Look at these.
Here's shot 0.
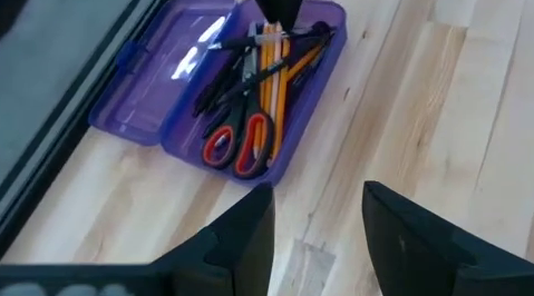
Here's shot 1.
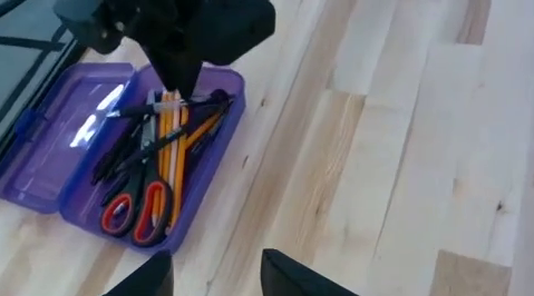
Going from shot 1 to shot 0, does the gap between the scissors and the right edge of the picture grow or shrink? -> Shrink
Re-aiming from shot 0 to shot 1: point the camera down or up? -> Up
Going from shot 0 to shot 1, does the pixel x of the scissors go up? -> No
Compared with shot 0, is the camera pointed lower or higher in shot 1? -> Higher
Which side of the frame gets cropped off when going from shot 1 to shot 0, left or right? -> Right
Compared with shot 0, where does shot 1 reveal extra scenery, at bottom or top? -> Top
